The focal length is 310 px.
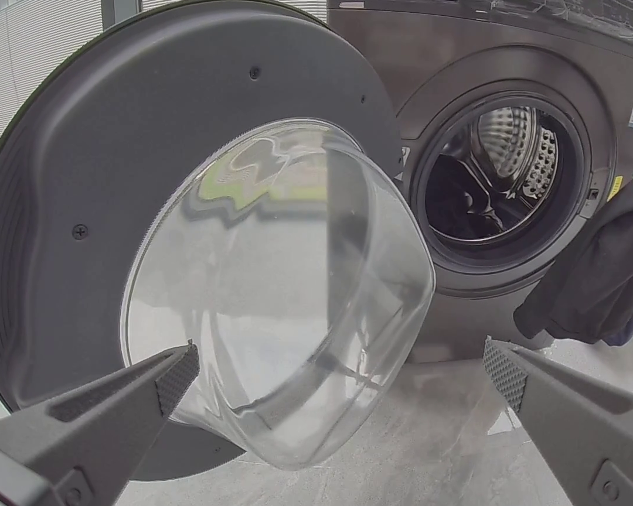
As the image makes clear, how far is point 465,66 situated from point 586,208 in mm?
367

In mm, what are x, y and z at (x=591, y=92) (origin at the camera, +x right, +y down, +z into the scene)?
(424, -228, 314)

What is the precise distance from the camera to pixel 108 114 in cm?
11.1

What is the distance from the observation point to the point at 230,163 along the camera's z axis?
0.175 m

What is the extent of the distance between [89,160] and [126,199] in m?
0.028

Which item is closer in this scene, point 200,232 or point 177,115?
point 177,115

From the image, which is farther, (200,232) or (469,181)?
(469,181)

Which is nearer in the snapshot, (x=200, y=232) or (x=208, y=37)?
(x=208, y=37)

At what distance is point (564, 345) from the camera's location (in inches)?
27.17

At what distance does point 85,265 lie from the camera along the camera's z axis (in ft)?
0.433

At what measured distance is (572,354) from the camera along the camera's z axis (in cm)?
66.2

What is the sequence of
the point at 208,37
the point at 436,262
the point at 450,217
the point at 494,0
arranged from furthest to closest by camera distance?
1. the point at 450,217
2. the point at 436,262
3. the point at 494,0
4. the point at 208,37

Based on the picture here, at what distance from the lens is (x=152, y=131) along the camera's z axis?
131 mm

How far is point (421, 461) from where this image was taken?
1.744 ft

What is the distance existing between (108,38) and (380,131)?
25.8 centimetres

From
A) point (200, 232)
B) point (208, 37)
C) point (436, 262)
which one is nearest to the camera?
point (208, 37)

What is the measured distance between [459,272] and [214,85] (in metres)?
0.520

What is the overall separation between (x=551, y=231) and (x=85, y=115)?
2.130 feet

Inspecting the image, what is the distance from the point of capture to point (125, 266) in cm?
15.0

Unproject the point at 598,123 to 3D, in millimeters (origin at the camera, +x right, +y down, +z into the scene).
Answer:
(460, -189, 342)

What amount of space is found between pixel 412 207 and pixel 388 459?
1.605ft

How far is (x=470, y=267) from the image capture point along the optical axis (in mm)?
525

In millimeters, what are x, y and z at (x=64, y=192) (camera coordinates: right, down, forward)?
(-112, -22, 111)
